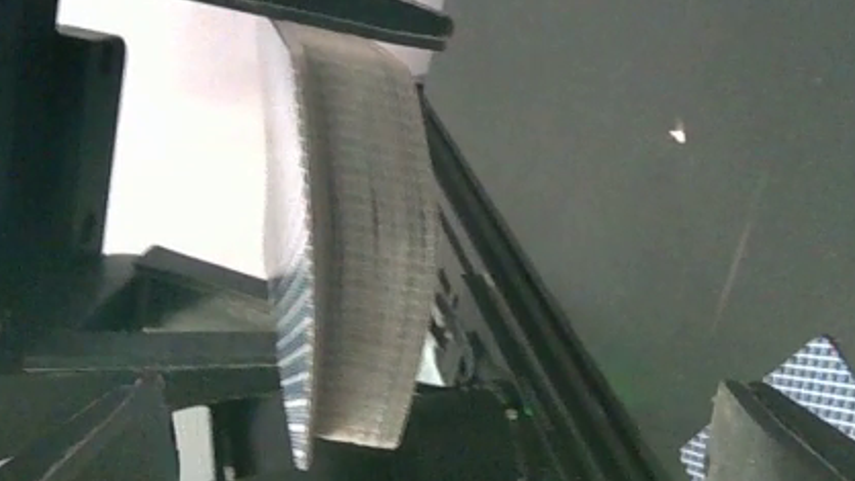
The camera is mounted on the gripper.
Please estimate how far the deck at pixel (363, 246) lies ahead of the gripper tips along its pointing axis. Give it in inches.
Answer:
0.8in
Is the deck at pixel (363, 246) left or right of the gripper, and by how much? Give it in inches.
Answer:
0.4in to the left
